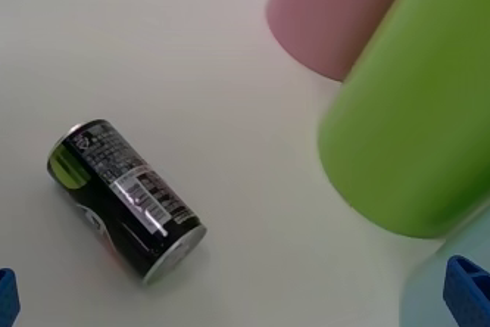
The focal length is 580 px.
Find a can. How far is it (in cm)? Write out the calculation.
Location: (122, 199)
Opposite edges: (69, 133), (180, 261)
Size in the image = sqrt((180 - 69)^2 + (261 - 133)^2) = 169 px
Actual size ≈ 10.9 cm
Depth = focal length * actual size / size in the image = 580 * 10.9 / 169 = 37.4 cm
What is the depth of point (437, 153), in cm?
39.5
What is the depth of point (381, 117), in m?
0.417
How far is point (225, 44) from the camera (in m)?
0.544
